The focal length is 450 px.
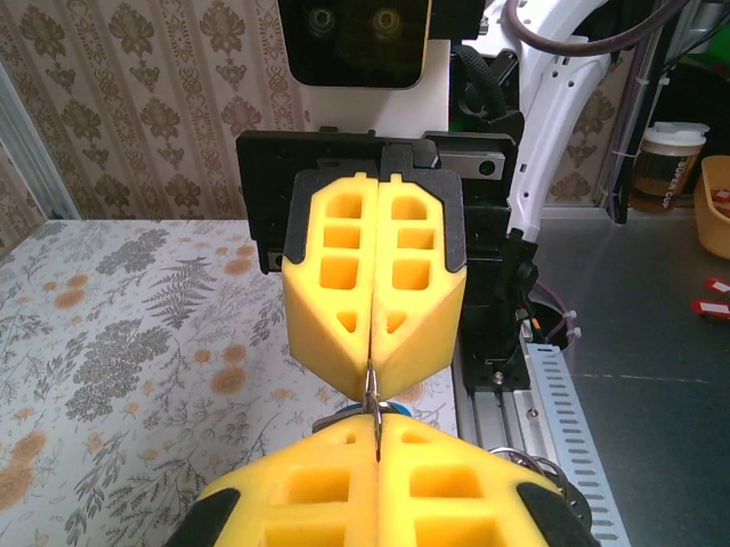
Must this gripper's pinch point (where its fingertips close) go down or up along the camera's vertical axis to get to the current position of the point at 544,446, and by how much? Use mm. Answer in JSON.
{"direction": "down", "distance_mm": 134}

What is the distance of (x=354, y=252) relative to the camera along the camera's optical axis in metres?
0.121

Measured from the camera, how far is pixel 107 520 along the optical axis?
391 mm

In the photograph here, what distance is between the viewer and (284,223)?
0.174 m

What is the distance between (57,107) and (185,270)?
379 mm

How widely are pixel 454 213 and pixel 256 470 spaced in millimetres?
89

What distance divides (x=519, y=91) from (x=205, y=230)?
597 mm

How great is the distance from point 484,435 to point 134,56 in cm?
73.5

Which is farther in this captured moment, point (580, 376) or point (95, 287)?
point (95, 287)

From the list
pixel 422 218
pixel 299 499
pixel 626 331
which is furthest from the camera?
pixel 626 331

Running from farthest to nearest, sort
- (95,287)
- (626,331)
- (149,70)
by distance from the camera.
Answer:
(149,70), (95,287), (626,331)

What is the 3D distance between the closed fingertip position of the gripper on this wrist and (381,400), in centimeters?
1.6

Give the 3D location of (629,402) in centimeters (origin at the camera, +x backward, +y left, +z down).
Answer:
(-46.8, -27.7, 13.7)

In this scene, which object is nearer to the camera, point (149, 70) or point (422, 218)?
point (422, 218)

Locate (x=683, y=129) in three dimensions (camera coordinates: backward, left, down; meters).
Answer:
(-0.671, -0.481, -0.222)

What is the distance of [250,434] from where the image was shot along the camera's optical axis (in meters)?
0.453

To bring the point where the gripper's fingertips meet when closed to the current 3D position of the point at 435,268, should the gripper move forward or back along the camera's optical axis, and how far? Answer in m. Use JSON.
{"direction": "forward", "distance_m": 0.025}

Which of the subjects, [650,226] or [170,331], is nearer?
[170,331]

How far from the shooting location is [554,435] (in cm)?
44.1

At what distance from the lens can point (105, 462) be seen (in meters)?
0.435

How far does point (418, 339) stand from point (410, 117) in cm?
9.0

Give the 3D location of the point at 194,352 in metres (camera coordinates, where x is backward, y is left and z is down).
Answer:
(-0.543, 0.214, 0.096)

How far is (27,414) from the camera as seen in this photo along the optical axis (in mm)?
481

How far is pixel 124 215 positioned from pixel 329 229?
0.894 meters

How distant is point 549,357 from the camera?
1.707ft

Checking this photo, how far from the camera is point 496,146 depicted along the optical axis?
164 millimetres

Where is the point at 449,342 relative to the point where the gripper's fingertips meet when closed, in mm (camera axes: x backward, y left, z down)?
(-31, -21, -15)
